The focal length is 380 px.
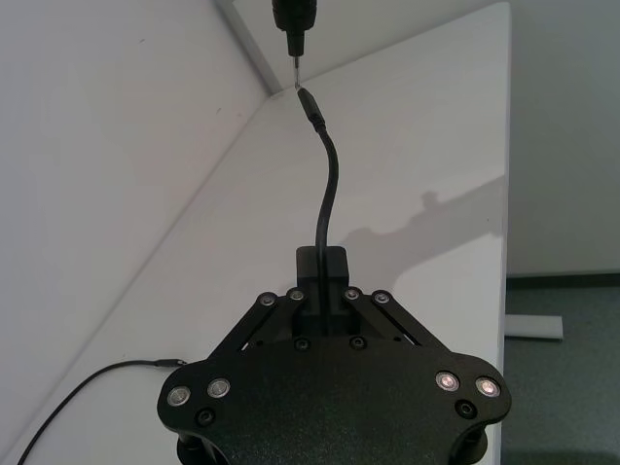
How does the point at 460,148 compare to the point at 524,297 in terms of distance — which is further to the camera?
the point at 524,297

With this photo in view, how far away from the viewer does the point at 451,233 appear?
0.349 m

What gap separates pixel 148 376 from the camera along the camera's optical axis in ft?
1.411

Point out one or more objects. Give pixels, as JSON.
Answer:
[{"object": "raised plug", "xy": [310, 104]}]

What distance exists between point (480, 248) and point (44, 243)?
0.540 meters

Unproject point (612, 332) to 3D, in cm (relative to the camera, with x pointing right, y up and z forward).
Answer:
(80.3, -26.5, 100.6)

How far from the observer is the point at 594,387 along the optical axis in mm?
932

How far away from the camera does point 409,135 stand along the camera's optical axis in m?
0.495

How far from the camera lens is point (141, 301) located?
53.9 cm

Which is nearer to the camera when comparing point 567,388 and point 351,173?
point 351,173

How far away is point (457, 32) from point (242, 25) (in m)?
0.478

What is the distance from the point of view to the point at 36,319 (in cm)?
49.3

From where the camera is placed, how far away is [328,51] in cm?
79.4

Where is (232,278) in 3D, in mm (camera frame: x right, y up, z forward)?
(-94, -56, 461)

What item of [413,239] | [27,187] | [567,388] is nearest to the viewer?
[413,239]

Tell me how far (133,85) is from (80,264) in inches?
12.99

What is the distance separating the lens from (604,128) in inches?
31.10

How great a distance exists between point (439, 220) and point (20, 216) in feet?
1.691
